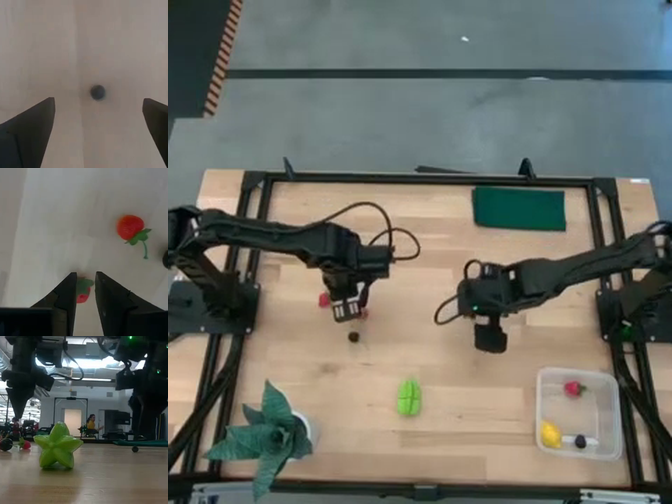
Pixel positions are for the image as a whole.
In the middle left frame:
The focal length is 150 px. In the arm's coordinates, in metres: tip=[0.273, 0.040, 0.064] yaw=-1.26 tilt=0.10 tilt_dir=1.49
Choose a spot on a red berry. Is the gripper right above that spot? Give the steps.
Red berry: pixel (81, 295)
Spot straight below the gripper: (85, 251)
Offset right in the image ≈ -0.003 m
Offset up in the image ≈ -0.051 m
Image right, in the arm's axes = (cos(yaw), sin(yaw)) = (cos(-1.26), sin(-1.26)) = (0.306, -0.952)
Image up, in the arm's axes = (-sin(yaw), cos(yaw)) = (0.952, 0.306)
Move = offset right × image right + offset up × image up = -0.003 × (0.306, -0.952) + (-0.051) × (0.952, 0.306) = (-0.049, -0.013) m
New position = tip + move = (0.273, 0.040) + (-0.049, -0.013) = (0.224, 0.027) m
Distance to move = √((-0.049)² + (-0.013)²) = 0.051 m
Lined up (within 0.02 m)? 0.051 ≥ 0.02, so no
